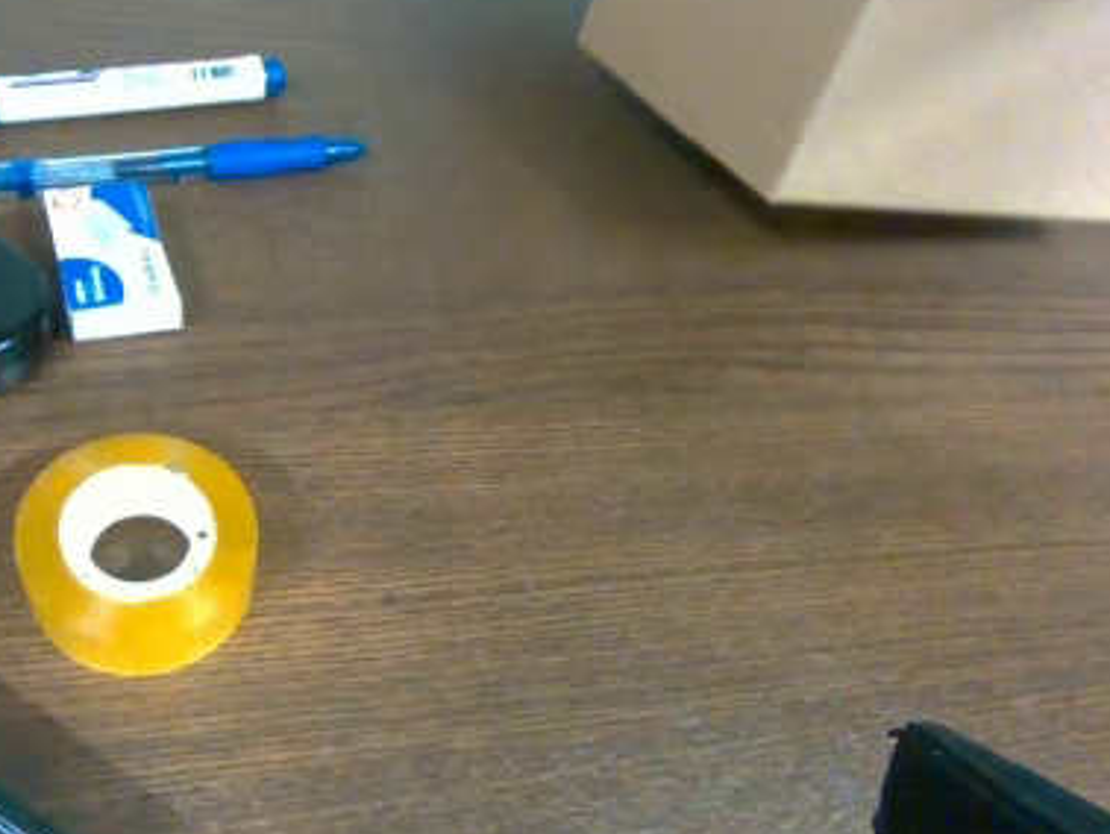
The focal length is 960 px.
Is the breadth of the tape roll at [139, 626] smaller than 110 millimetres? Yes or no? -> Yes.
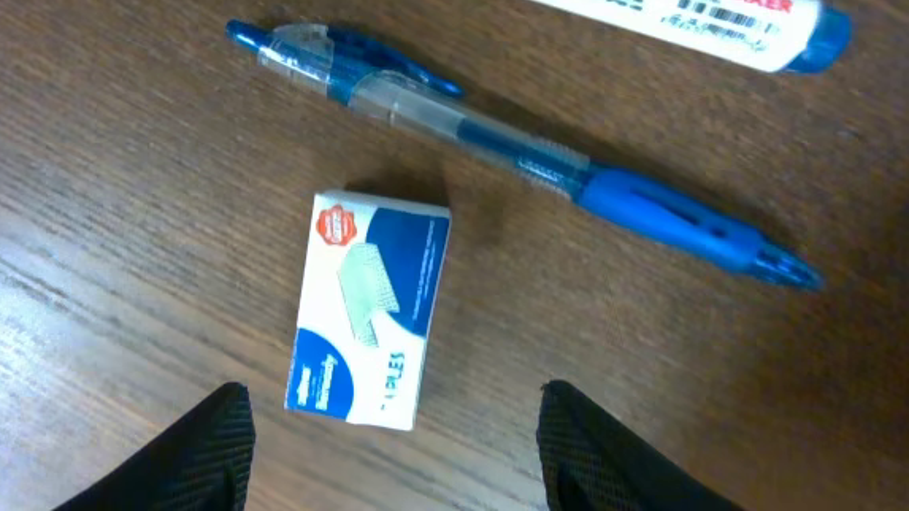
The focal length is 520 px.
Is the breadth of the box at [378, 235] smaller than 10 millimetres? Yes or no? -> No.
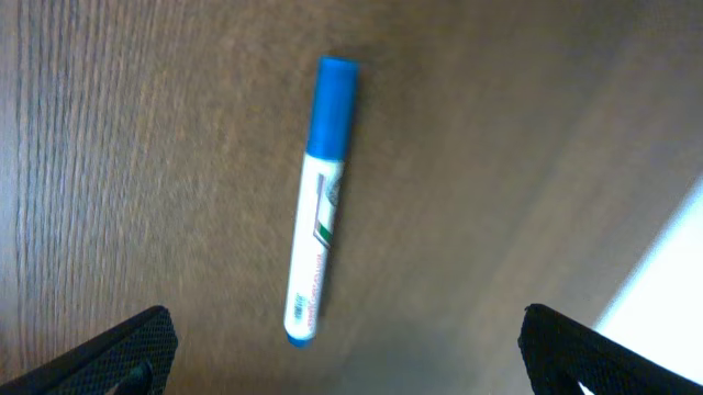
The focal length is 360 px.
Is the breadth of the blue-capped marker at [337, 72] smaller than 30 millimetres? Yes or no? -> Yes.
